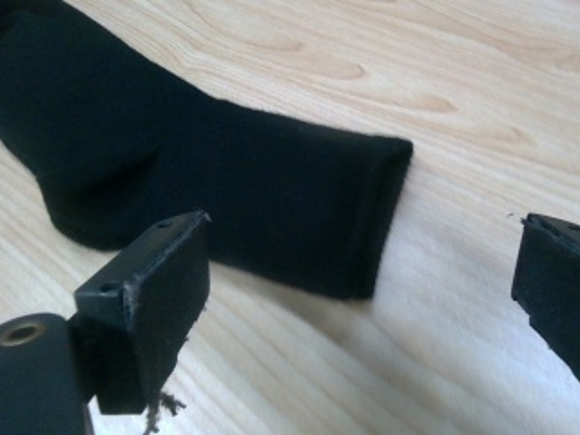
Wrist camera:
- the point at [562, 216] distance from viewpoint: 0.152 m
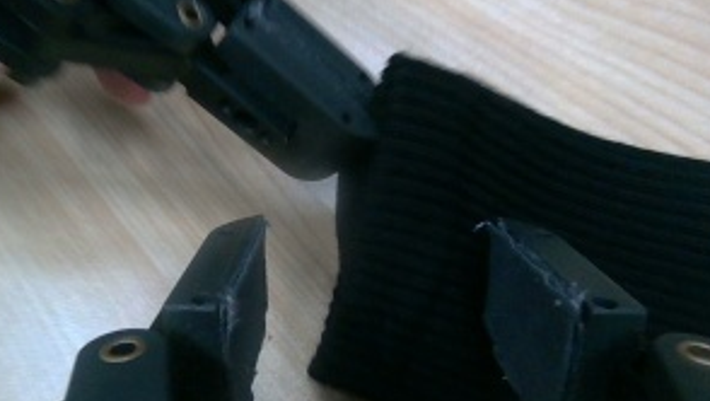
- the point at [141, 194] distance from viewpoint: 0.152 m
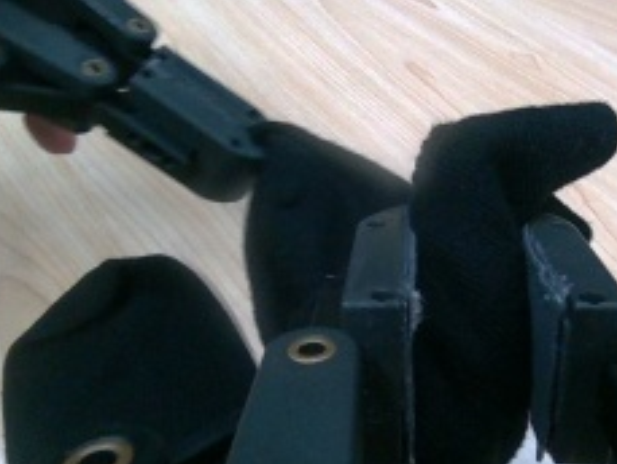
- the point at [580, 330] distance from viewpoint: 0.071 m
